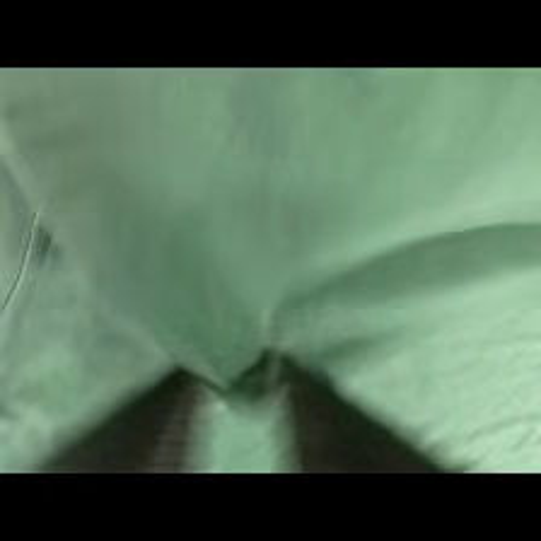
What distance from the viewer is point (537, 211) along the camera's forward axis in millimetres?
234

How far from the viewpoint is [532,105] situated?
0.647 feet
